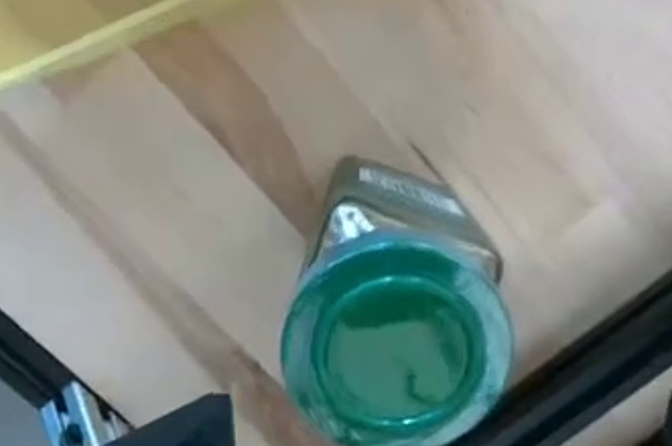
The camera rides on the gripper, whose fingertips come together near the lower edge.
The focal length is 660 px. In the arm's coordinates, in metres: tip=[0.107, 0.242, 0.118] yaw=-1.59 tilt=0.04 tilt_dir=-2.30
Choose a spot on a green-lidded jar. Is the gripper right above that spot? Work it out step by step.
Green-lidded jar: at (392, 349)
Spot straight below the gripper: (453, 360)
Error right in the image ≈ -0.012 m
Error up in the image ≈ 0.002 m
Image right, in the arm's axes = (cos(yaw), sin(yaw)) = (cos(-1.59), sin(-1.59)) = (-0.019, -1.000)
Image up, in the arm's axes = (-sin(yaw), cos(yaw)) = (1.000, -0.019)
Move = error right × image right + error up × image up = -0.012 × (-0.019, -1.000) + 0.002 × (1.000, -0.019) = (0.002, 0.012) m
Target = tip + move = (0.107, 0.242) + (0.002, 0.012) = (0.109, 0.254) m
Length of the move = √(0.002² + 0.012²) = 0.012 m
Lined up (within 0.02 m)? 0.012 < 0.02, so yes
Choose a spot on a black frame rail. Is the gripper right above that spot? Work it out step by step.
Black frame rail: at (612, 400)
Spot straight below the gripper: (453, 360)
Error right in the image ≈ 0.068 m
Error up in the image ≈ -0.060 m
Image right, in the arm's axes = (cos(yaw), sin(yaw)) = (cos(-1.59), sin(-1.59)) = (-0.019, -1.000)
Image up, in the arm's axes = (-sin(yaw), cos(yaw)) = (1.000, -0.019)
Move = error right × image right + error up × image up = 0.068 × (-0.019, -1.000) + (-0.060) × (1.000, -0.019) = (-0.061, -0.067) m
Target = tip + move = (0.107, 0.242) + (-0.061, -0.067) = (0.046, 0.175) m
Length of the move = √((-0.061)² + (-0.067)²) = 0.091 m
Lined up (within 0.02 m)? 0.091 ≥ 0.02, so no
